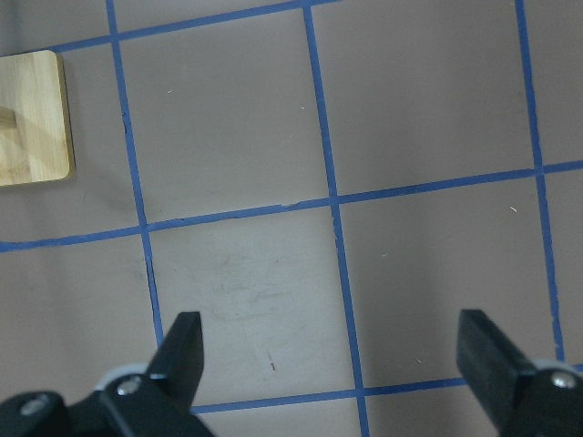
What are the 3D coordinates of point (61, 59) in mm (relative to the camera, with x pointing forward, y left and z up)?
(530, 296, 196)

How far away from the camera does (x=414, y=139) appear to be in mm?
503

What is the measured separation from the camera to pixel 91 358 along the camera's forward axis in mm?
546

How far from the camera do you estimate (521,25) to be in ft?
1.597

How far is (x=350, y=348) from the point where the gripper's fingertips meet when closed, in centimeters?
38.4

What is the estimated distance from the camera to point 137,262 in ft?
1.757

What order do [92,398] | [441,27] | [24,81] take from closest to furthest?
1. [92,398]
2. [441,27]
3. [24,81]

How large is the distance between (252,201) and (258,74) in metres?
0.154

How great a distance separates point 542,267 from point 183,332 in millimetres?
490

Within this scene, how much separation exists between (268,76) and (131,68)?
170 mm

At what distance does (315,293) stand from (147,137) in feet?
0.929

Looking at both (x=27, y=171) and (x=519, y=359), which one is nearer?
(x=519, y=359)

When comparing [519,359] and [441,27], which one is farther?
[441,27]

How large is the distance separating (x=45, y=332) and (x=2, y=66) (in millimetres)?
340

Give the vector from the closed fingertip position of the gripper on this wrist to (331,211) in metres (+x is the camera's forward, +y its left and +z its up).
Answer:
(0.355, -0.028, 0.045)

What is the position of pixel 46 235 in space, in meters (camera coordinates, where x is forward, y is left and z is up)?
(0.542, 0.323, -0.024)

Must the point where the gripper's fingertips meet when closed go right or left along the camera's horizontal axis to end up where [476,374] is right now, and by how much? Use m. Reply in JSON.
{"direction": "right", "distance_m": 0.042}

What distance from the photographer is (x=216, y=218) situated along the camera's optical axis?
526 millimetres

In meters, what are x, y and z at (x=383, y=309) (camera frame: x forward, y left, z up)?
(0.515, -0.103, -0.113)

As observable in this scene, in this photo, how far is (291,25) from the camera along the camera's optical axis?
50.8 centimetres

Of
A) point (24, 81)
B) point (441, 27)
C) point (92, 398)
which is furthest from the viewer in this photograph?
point (24, 81)

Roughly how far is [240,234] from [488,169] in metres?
0.304

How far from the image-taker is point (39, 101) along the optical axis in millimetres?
527

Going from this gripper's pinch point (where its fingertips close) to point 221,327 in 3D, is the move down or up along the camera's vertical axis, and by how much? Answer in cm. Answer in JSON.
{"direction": "down", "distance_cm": 9.9}

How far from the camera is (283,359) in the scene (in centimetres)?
52.7

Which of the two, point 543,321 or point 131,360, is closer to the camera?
point 543,321

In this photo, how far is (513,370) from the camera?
0.107 metres
